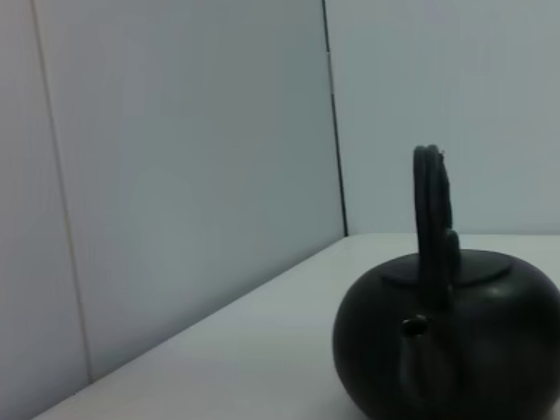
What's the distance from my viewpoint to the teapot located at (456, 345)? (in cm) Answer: 44.1 cm
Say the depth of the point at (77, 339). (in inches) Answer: 25.2 in
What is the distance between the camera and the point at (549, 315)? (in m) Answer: 0.464 m
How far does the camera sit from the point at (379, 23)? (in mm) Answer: 908 mm
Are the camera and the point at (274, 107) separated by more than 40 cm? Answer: yes
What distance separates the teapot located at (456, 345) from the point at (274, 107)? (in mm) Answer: 456 mm
